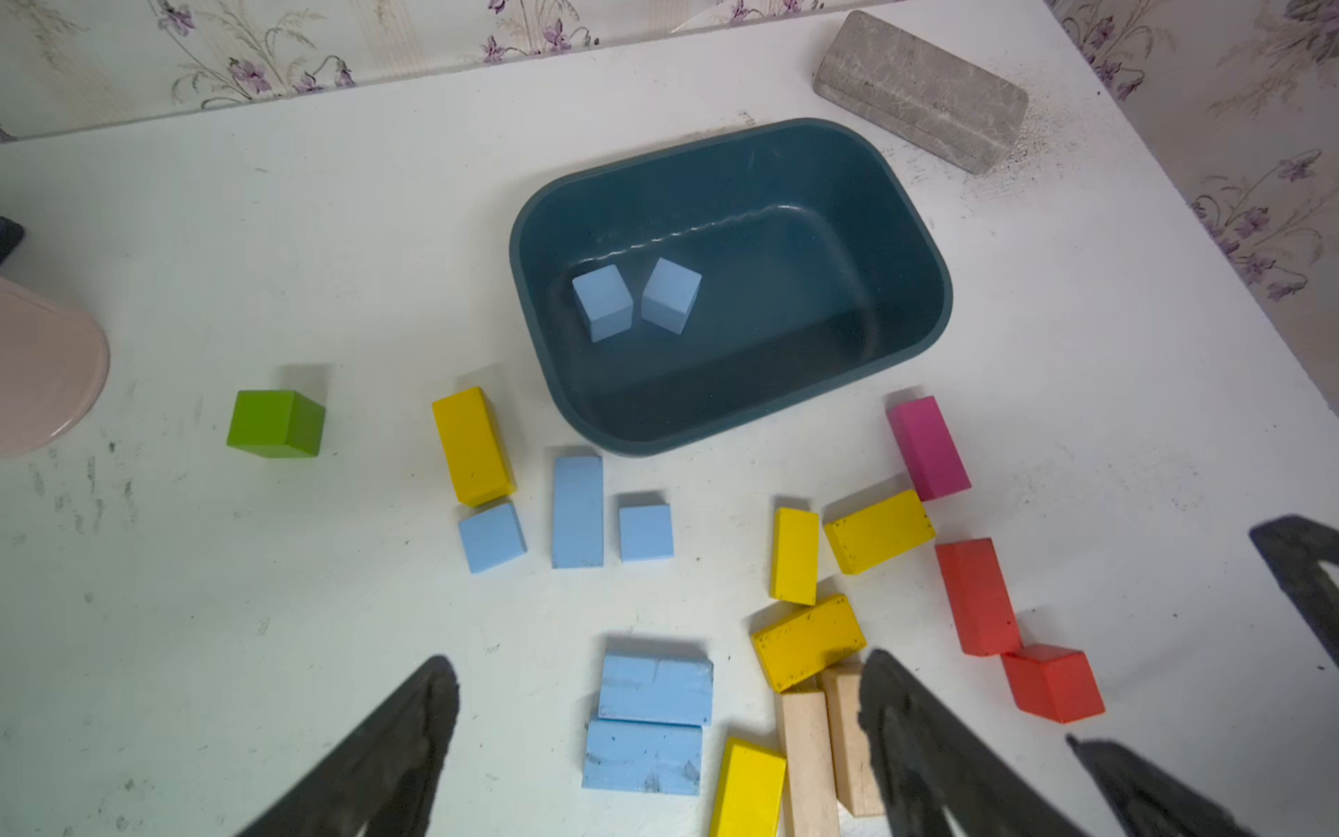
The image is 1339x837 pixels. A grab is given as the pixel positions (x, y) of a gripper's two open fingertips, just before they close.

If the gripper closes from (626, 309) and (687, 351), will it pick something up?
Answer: No

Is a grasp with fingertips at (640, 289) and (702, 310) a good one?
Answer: Yes

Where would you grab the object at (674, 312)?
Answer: [[637, 290], [700, 325]]

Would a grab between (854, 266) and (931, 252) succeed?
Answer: Yes

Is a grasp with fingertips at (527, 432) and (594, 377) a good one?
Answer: Yes

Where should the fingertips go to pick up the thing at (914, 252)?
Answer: [[702, 481], [706, 405]]

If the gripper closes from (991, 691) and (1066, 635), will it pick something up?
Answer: Yes

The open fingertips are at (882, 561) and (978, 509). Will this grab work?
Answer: No

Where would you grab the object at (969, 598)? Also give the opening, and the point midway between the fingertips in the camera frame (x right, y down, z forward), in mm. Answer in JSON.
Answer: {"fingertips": [[955, 656], [1022, 605]], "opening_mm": 55, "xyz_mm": [197, 123, 281]}

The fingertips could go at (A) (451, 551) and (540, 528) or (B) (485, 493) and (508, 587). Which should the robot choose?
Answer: A

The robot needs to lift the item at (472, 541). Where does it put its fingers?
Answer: [[451, 557], [540, 521]]

